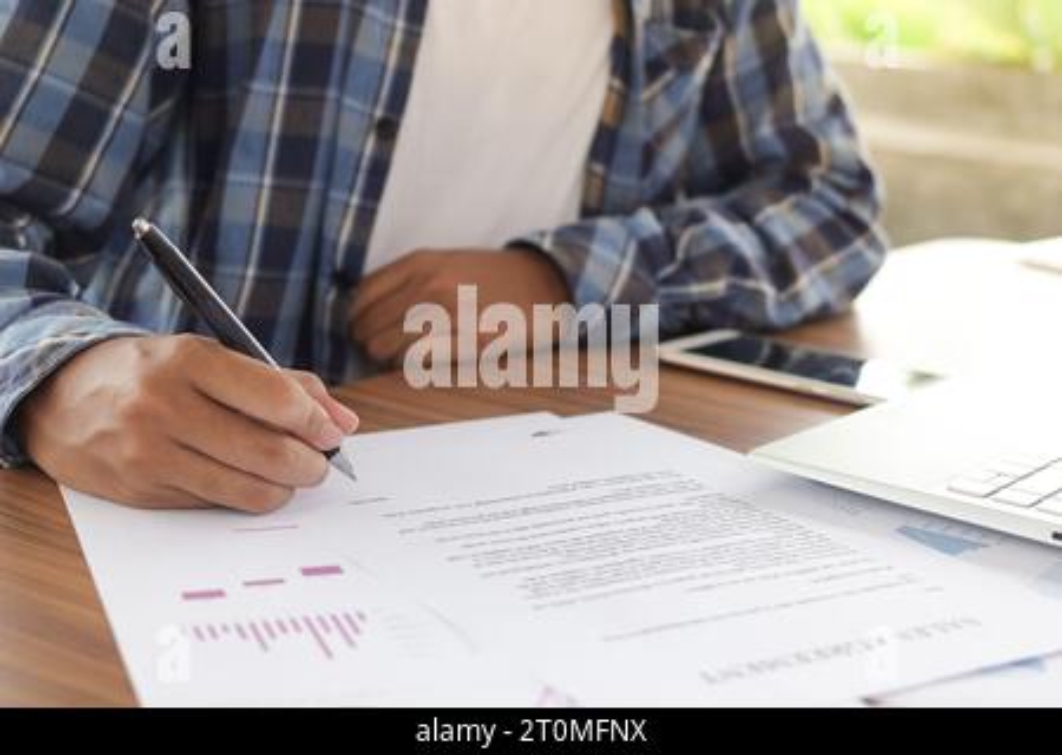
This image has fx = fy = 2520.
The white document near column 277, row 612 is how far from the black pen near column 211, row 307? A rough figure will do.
16 cm
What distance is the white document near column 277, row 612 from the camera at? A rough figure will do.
88 cm
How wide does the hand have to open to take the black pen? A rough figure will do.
1 cm
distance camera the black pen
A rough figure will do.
100 cm
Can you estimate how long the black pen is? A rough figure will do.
13 cm
